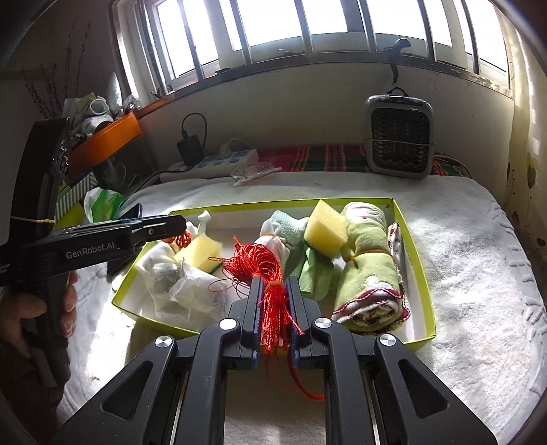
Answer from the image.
Work out how far the surface at (177,306) is from the surface at (175,234). In cm, please.
6.8 cm
From this vantage point, how far off is the surface at (177,306)? In cm, please.
17.3 cm
Is the surface at (377,322) more remote from the camera than the surface at (301,182)? True or false?
false
Does the surface at (236,78) lie farther from the camera than the surface at (175,234)? True or false?
true
